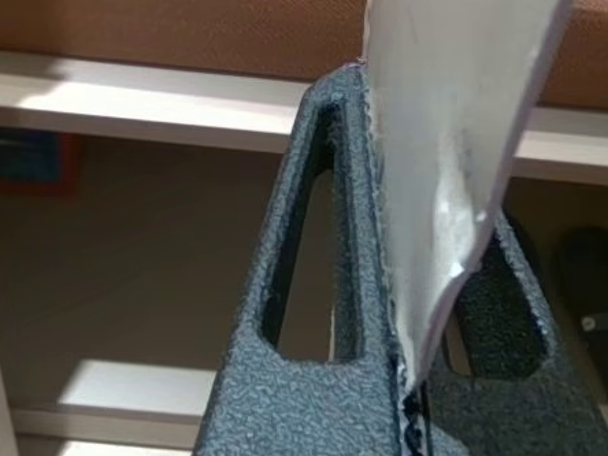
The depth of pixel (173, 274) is 93 cm.
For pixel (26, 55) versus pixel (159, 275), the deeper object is pixel (159, 275).
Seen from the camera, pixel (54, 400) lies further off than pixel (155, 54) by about 23 cm.
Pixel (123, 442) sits 87 cm from the camera.
